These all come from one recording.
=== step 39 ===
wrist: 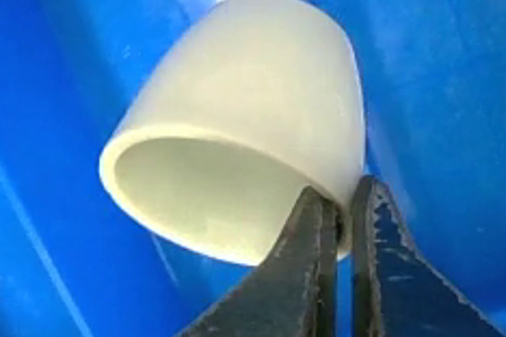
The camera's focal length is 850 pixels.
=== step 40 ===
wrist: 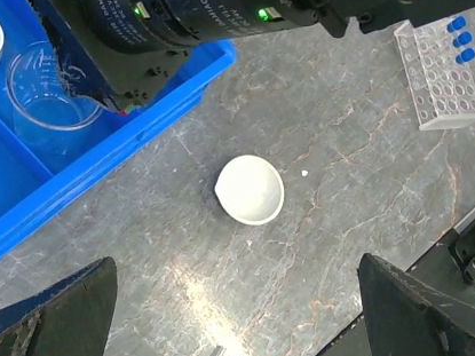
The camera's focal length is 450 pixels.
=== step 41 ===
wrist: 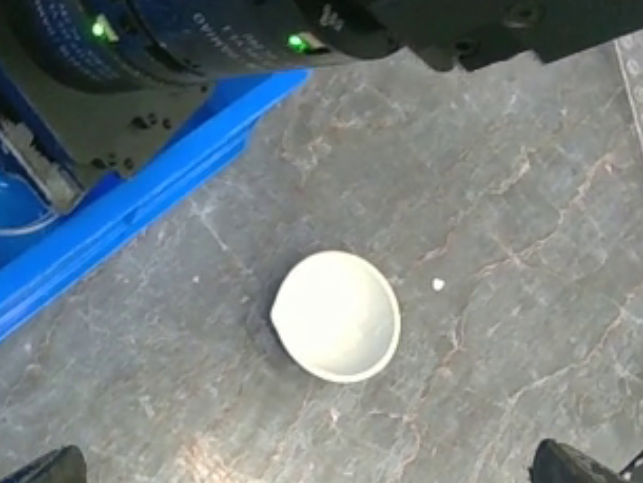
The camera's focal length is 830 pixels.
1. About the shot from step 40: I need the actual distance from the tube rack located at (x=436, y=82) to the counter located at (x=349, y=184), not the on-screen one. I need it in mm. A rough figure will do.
177 millimetres.
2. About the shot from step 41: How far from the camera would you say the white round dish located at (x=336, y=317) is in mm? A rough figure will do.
412 millimetres.
